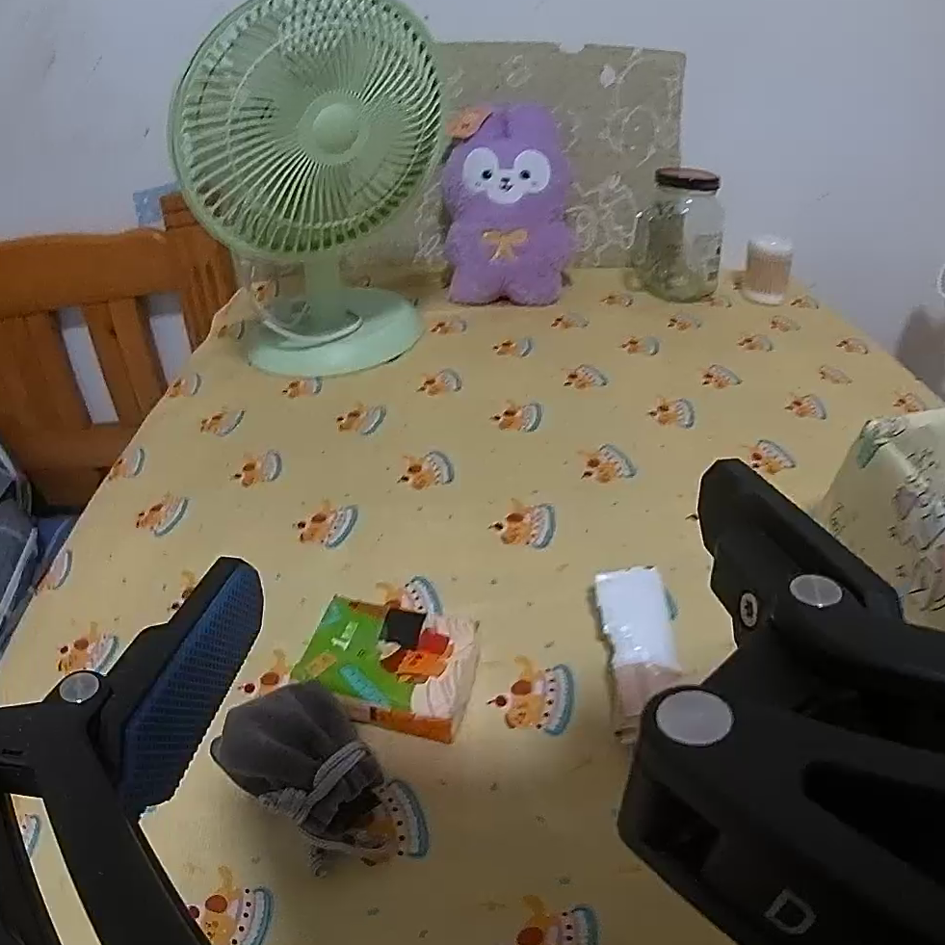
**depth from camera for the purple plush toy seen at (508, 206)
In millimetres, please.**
About 577 mm from the camera.

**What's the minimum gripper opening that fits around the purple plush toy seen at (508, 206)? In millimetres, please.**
I'd estimate 128 mm.

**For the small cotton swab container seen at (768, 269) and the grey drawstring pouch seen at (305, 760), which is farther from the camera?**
Looks like the small cotton swab container.

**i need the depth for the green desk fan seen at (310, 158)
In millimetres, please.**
Roughly 366 mm from the viewpoint.

